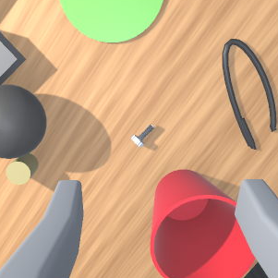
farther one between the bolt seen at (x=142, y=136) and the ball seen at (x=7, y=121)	The bolt.
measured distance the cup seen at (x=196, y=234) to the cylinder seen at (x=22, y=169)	18.1 cm.
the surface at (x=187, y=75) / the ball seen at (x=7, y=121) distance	17.2 cm.
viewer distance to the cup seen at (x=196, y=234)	33.5 cm.
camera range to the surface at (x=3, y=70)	29.6 cm.
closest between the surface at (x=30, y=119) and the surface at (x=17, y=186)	The surface at (x=30, y=119).
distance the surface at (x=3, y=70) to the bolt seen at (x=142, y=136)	14.2 cm.
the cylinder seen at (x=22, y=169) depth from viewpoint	31.4 cm.
